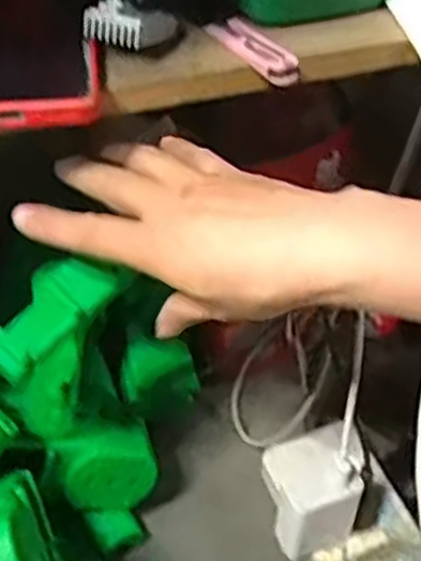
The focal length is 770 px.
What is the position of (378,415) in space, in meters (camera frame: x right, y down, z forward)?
(0.134, 0.107, 0.601)

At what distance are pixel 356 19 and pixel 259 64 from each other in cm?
8.7

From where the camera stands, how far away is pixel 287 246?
0.315 m

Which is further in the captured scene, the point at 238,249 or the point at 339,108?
the point at 339,108

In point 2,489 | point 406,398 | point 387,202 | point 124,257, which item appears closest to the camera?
point 387,202

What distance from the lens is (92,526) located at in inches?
20.79

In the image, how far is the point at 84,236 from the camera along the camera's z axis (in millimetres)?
366

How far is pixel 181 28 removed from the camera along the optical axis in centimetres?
42.0

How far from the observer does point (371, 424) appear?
60.4cm

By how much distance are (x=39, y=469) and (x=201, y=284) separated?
0.751 feet

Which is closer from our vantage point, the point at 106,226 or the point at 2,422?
the point at 106,226

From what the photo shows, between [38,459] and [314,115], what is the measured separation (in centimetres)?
32.2

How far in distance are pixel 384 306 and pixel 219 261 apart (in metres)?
0.071

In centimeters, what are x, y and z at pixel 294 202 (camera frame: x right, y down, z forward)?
(3.6, -3.3, 32.7)

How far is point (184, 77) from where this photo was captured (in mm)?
395

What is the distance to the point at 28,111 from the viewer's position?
34.8 centimetres

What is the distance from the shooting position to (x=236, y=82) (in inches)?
15.61

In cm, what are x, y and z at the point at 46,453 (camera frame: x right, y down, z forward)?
(-9.9, 10.6, 49.3)

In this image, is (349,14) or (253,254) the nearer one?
(253,254)

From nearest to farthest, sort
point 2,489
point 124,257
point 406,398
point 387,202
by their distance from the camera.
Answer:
point 387,202
point 124,257
point 2,489
point 406,398

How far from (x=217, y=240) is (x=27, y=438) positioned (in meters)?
0.224

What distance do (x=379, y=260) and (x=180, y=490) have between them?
1.042 feet

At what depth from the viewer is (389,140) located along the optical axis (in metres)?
0.606
